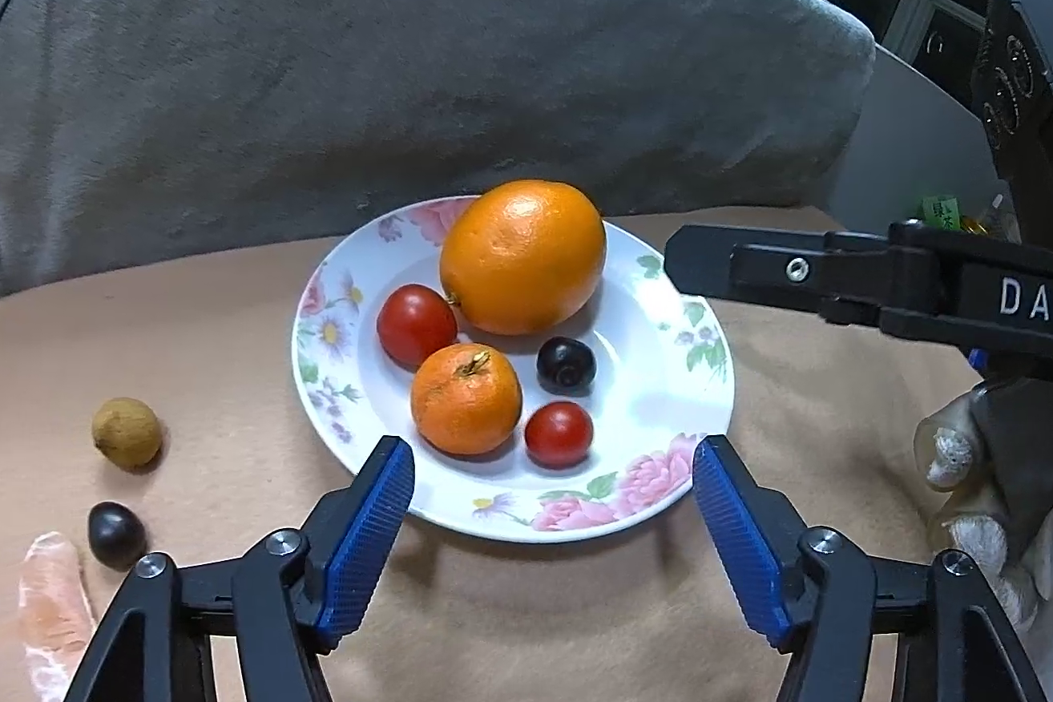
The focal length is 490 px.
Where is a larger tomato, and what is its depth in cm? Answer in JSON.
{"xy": [417, 323], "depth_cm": 18.7}
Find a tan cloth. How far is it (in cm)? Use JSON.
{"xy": [564, 679], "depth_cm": 12.6}
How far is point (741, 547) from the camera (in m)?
0.083
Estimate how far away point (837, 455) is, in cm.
21.3
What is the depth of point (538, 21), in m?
0.209
